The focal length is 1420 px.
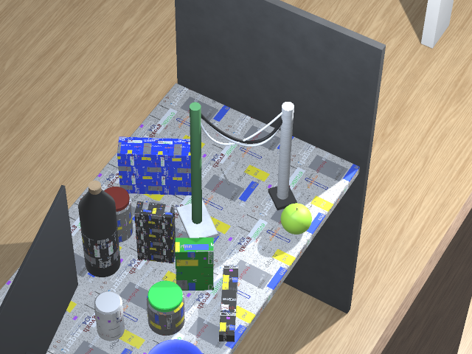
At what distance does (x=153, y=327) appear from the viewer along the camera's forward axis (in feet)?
11.122

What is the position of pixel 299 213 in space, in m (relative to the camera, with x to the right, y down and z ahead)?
(0.160, 0.091, 3.547)

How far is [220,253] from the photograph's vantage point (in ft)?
11.666

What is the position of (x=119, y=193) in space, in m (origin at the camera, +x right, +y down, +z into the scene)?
(-0.288, 0.041, 3.490)

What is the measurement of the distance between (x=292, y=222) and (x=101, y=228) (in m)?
0.498

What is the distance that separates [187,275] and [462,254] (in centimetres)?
67.0

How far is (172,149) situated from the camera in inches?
140.01

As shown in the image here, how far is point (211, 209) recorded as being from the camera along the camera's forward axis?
11.951 feet

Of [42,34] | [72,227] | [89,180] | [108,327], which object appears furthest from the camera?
[42,34]

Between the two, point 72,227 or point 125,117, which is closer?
point 72,227

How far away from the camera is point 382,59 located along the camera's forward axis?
11.321ft

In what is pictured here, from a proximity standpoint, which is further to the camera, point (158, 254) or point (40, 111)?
point (40, 111)

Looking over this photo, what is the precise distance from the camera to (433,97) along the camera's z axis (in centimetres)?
487.2

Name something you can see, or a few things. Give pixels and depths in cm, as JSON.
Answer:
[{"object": "bottle", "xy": [99, 231], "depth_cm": 335.9}]

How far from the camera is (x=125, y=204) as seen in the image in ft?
11.386

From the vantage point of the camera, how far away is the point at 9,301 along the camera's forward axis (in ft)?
9.361

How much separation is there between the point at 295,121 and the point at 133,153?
1.601 feet

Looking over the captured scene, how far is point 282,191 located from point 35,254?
872 millimetres
